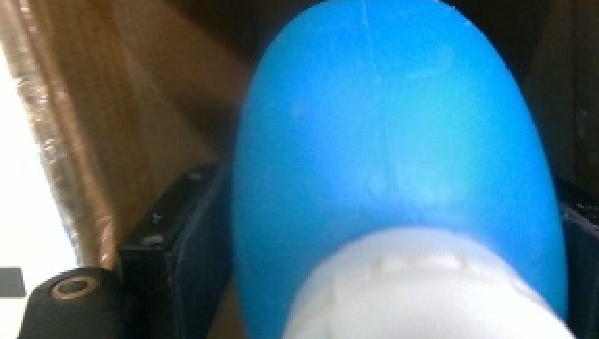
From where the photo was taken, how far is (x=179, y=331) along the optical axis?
0.071 metres

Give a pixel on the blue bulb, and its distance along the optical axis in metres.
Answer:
[396, 152], 0.070 metres

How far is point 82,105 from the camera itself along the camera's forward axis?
81mm

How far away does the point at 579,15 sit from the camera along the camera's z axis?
0.089 metres

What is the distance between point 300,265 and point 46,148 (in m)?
0.045

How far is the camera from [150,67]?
0.109m

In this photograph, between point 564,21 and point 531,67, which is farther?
point 531,67

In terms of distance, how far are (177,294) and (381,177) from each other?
3.6 cm

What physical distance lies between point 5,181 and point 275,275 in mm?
270

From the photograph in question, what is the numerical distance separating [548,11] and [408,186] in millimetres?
67

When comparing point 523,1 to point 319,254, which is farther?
point 523,1

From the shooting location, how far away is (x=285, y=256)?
0.241 ft

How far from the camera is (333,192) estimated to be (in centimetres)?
7.1

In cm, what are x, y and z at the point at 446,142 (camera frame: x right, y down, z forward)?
(2.3, -0.4, 7.1)

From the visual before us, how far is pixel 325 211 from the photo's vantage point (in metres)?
0.071

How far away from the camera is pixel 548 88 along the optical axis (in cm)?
10.9

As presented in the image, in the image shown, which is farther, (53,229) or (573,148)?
(53,229)

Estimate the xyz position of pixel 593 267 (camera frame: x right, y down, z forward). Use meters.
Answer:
(0.047, 0.016, 0.069)
